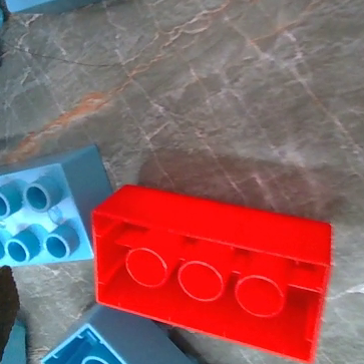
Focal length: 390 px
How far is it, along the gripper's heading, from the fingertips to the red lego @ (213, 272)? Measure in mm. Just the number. 11
